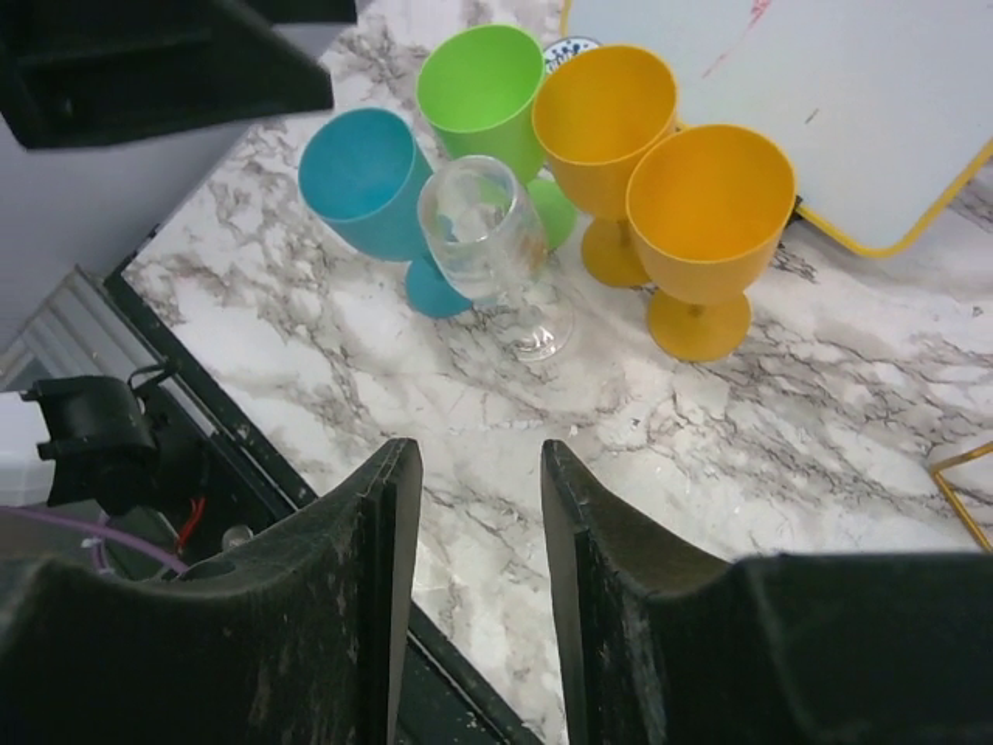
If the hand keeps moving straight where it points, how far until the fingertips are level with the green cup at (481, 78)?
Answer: 344 millimeters.
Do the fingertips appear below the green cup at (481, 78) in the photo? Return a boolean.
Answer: True.
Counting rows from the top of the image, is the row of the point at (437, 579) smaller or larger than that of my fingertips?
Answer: Larger.
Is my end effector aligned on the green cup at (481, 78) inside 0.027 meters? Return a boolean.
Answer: False
